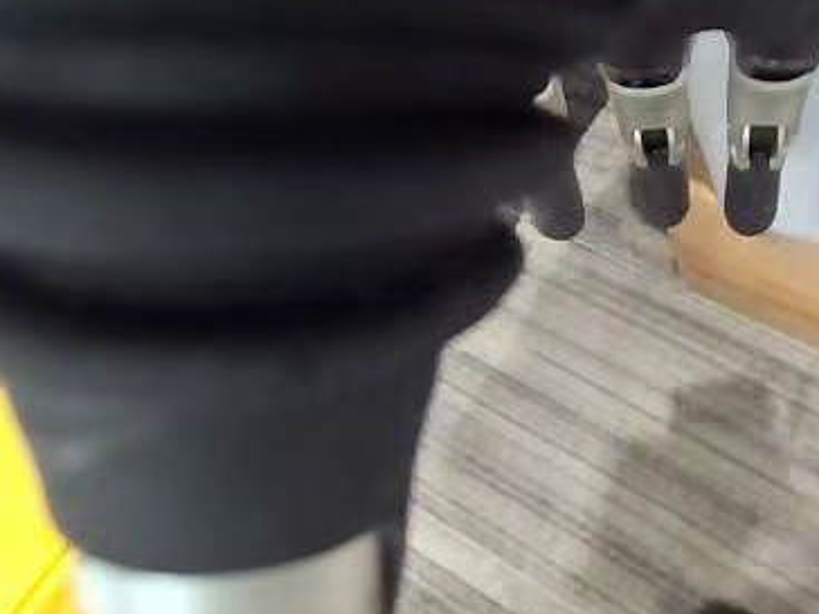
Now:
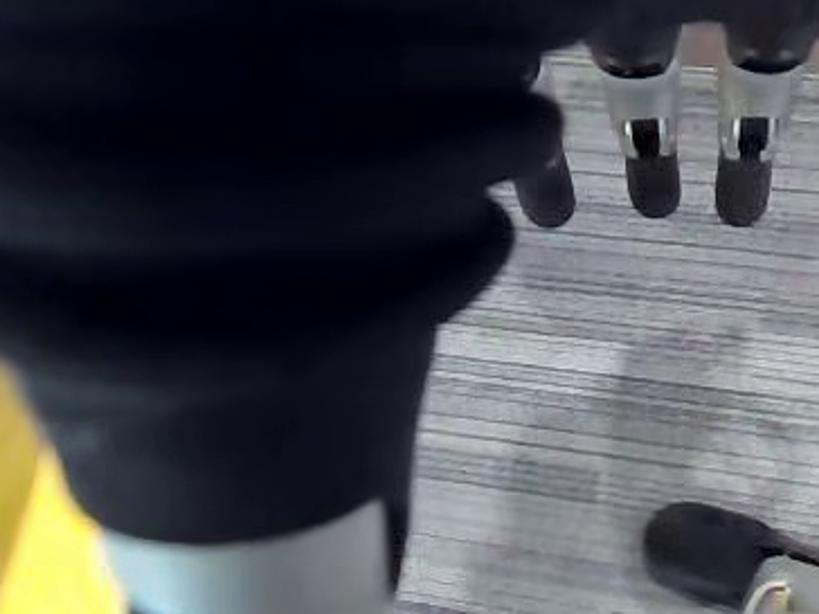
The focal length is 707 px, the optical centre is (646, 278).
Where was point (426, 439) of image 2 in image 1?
hidden
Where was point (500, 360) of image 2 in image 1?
hidden
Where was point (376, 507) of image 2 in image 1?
on the gripper
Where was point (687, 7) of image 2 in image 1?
on the gripper
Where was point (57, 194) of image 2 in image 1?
on the gripper
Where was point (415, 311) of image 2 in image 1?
on the gripper
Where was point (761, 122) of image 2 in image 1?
on the gripper
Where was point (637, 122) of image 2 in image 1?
on the gripper
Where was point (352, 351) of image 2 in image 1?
on the gripper
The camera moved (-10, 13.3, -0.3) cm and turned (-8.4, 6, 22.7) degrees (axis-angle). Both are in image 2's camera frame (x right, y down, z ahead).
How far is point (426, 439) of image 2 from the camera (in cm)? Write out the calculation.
In image 1: hidden, so can't triangulate
Depth by eye ≈ 59.9 cm
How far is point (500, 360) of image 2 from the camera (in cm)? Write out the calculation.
In image 1: hidden, so can't triangulate
Depth by eye ≈ 61.1 cm
